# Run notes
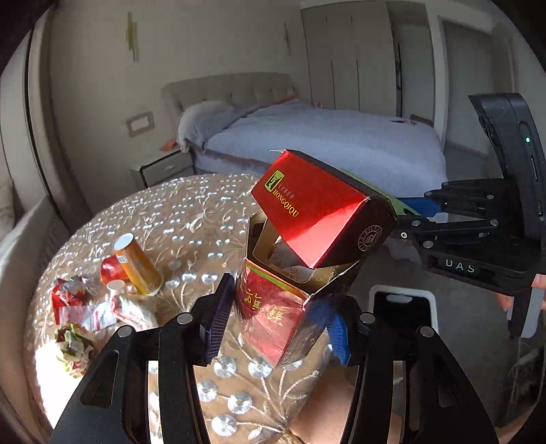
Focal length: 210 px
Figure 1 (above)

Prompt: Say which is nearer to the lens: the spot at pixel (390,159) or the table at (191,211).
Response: The table at (191,211).

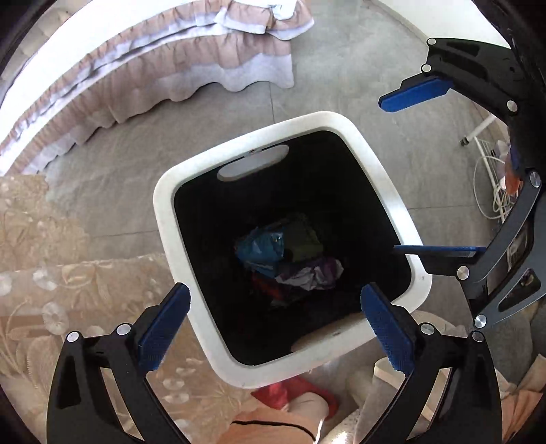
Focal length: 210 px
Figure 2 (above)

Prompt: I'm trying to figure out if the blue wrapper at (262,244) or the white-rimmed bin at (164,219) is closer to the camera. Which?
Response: The white-rimmed bin.

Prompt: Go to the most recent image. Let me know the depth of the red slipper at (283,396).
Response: 31.6 centimeters.

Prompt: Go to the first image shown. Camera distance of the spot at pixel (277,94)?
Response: 240.0 centimeters.

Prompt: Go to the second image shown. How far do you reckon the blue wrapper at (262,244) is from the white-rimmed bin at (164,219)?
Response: 23.1 centimeters.

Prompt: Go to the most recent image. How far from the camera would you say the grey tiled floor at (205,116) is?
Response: 52.9 centimeters.

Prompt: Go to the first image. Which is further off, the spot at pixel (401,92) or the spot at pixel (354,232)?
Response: The spot at pixel (401,92).

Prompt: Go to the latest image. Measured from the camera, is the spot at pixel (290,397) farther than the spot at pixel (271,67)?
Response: No.

